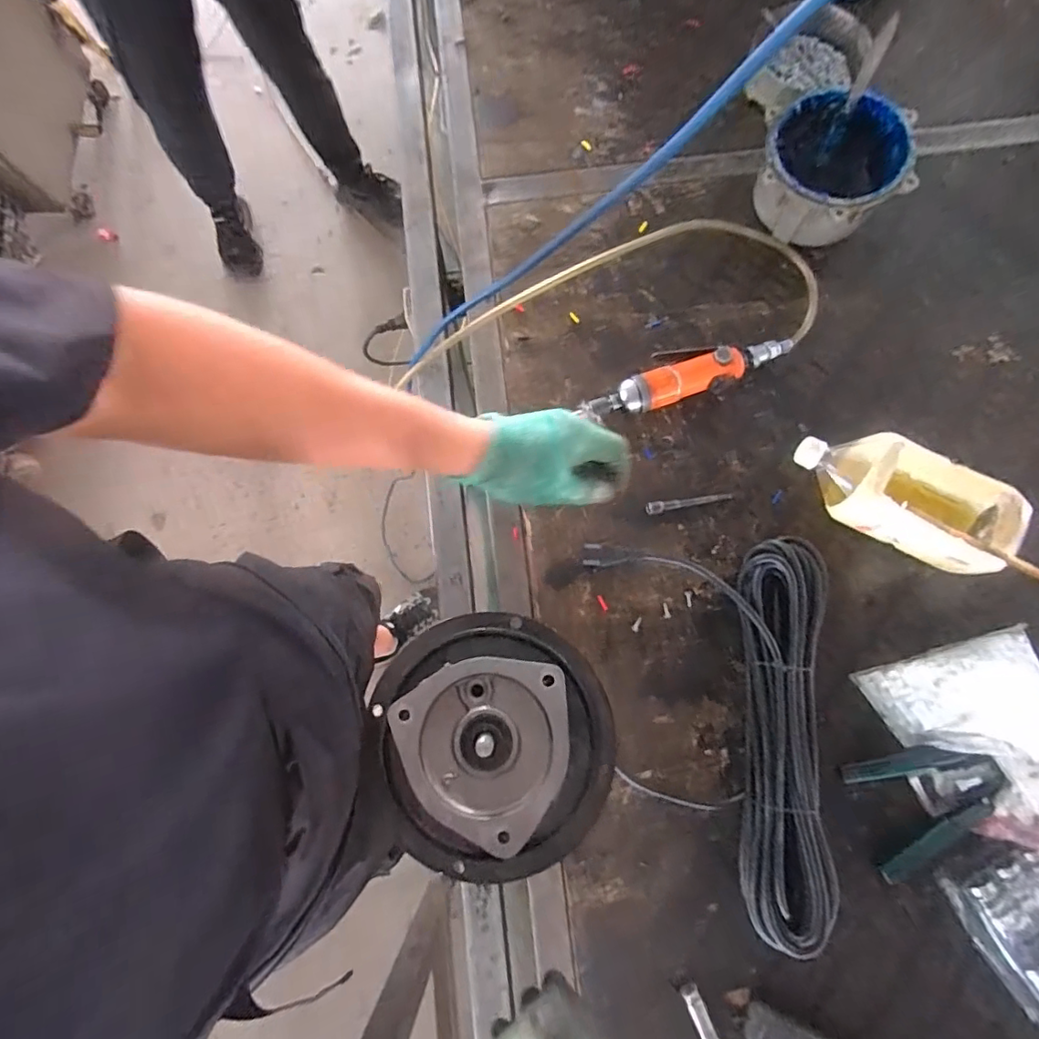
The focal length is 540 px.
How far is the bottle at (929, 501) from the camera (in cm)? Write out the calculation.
Endpoints: (793, 455), (1038, 568)
True size ≈ 28.1 cm
Apparent size = √((1038 − 793)² + (568 − 455)²) = 270 px
Depth = focal length × true size ÷ apparent size = 540 × 28.1 ÷ 270 = 56.2 cm
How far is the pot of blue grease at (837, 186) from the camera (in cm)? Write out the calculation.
Endpoints: (754, 181), (918, 181)
True size ≈ 18.7 cm
Apparent size = 918 − 754 = 164 px
Depth = focal length × true size ÷ apparent size = 540 × 18.7 ÷ 164 = 61.6 cm
